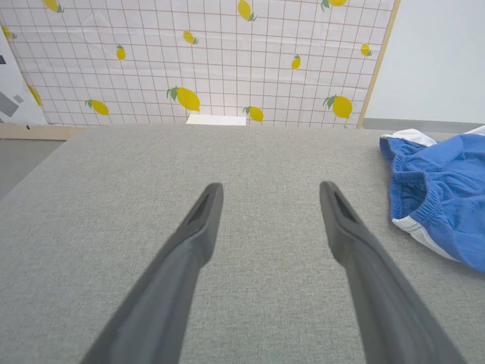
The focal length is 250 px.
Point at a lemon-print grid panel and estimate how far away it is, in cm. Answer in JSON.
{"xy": [202, 60], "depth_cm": 85.0}
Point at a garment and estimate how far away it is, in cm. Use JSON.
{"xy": [475, 202], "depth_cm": 28.0}
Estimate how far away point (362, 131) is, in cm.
47.7
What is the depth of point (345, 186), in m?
0.327
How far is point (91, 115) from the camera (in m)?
0.958
